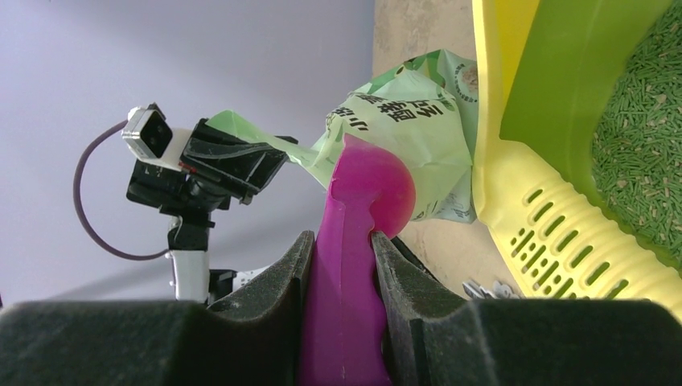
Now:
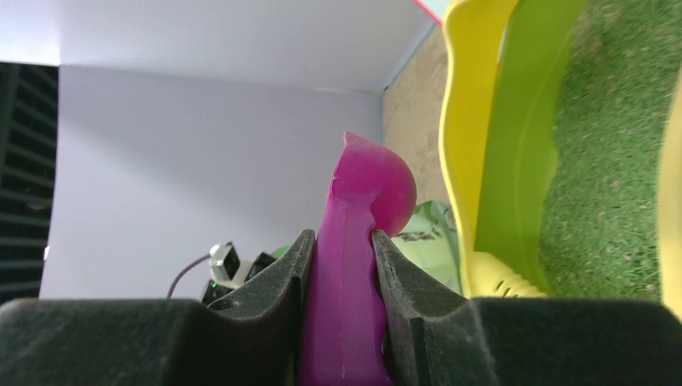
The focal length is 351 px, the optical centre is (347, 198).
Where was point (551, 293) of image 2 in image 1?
[598, 201]
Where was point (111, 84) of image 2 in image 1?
out of view
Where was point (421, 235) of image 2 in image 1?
[423, 106]
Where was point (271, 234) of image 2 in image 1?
[238, 91]
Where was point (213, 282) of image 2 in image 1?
[147, 163]
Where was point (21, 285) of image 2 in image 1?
out of view
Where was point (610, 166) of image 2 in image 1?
out of view
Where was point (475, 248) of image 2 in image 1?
[502, 133]
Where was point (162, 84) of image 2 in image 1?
out of view
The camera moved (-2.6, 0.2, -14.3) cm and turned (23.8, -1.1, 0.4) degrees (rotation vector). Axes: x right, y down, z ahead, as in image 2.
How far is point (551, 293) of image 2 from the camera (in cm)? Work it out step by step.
In image 1: (598, 201)
Lens distortion: small
With the camera's turn undone = (598, 201) rotated by (-23.8, 1.1, -0.4) degrees = (634, 356)
Shift in x = 634 - 551 = 83 px
Pixels from centre = 634 - 347 = 287 px
Depth = (focal length * move right - pixels from centre * move ahead) / shift = (351 * (-2.6) - 287 * (-14.3)) / 83 = (-912.6 - (-4104.1)) / 83 = 3191.5 / 83 = 38.5 cm
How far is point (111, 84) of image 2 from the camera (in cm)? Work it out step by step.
In image 1: out of view, so can't triangulate
Estimated depth ≈ 99.1 cm
